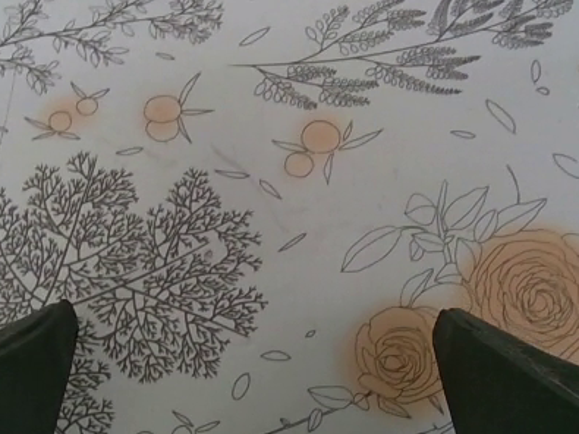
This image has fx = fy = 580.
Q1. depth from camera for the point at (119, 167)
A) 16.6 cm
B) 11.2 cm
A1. A)

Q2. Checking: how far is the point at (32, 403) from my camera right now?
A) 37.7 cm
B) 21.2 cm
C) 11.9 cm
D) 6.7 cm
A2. C)

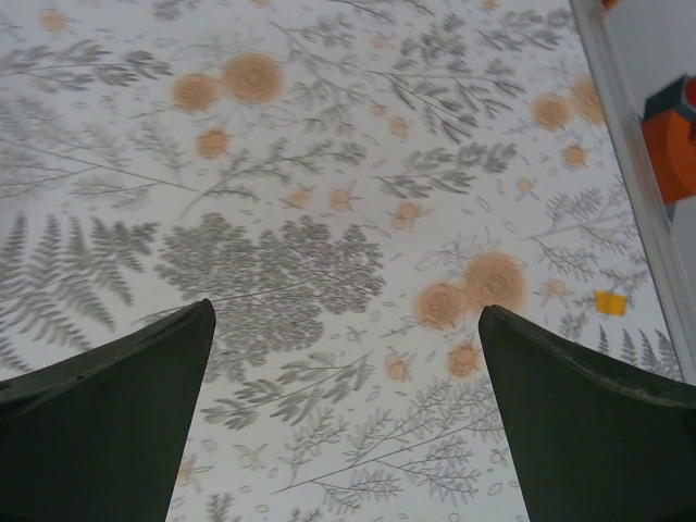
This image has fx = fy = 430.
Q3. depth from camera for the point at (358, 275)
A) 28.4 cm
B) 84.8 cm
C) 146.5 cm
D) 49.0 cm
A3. A)

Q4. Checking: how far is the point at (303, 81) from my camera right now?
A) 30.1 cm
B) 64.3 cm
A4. A)

